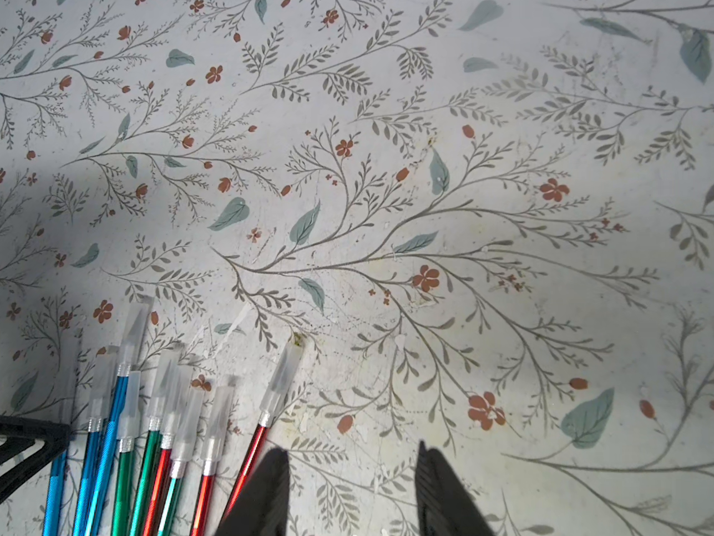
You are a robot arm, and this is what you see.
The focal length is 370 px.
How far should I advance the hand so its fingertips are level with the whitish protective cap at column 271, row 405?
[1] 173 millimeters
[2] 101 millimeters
[2]
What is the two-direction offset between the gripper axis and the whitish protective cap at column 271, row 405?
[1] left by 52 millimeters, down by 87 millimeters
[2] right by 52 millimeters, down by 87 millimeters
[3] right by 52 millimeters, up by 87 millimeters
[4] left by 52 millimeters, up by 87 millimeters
[1]
